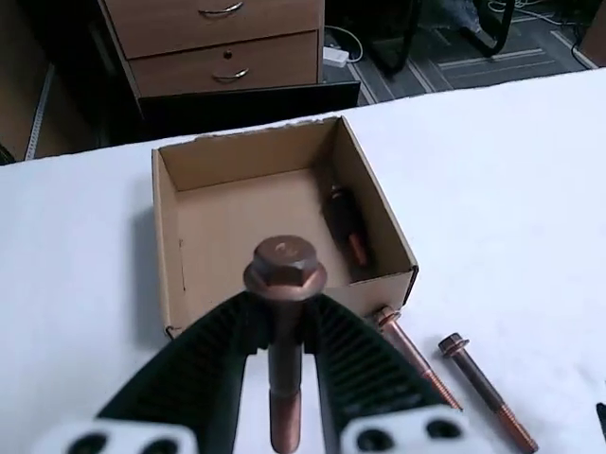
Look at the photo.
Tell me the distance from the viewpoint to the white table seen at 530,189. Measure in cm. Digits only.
36.7
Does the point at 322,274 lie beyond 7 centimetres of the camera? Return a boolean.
True
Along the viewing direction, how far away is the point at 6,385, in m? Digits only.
0.271
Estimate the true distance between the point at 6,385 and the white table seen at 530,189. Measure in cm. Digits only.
41.7
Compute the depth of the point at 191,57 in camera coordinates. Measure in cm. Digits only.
109.9
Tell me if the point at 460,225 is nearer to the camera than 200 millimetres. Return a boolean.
False
